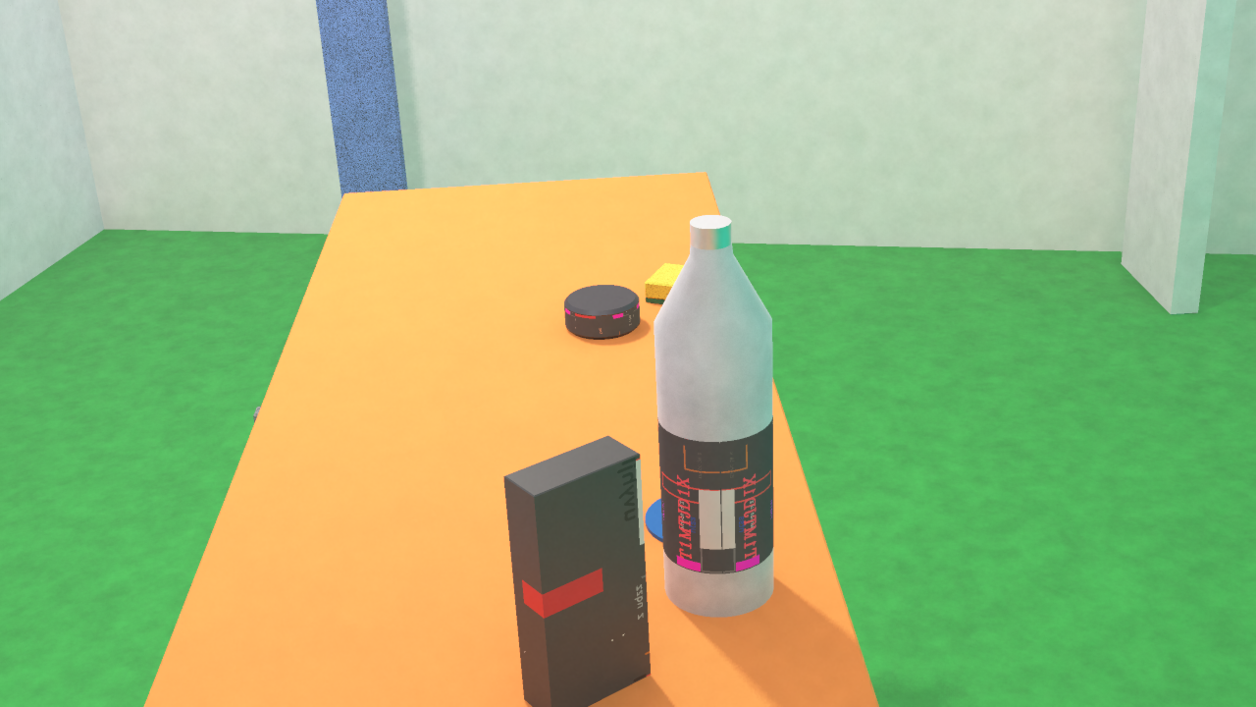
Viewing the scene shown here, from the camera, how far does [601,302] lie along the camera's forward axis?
1.66m

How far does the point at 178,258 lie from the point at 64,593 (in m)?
1.91

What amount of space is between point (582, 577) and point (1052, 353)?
115.87 inches

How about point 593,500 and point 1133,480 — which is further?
point 1133,480

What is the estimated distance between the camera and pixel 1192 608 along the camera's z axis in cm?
272.8

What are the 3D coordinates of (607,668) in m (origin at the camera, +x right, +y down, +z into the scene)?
(-0.014, 0.226, 1.067)

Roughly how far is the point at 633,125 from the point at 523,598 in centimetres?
354.5

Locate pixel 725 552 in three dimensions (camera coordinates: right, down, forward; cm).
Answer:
(7.5, 15.2, 113.6)

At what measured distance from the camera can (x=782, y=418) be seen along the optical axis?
1.46m

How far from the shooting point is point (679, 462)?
1116 mm

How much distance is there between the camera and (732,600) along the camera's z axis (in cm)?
115.5

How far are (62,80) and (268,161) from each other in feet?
2.25

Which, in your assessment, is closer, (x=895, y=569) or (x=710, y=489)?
(x=710, y=489)

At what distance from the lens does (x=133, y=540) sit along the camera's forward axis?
10.238ft

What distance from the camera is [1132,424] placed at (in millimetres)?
3383

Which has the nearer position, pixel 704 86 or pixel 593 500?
pixel 593 500

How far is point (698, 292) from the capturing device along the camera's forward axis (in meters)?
1.07
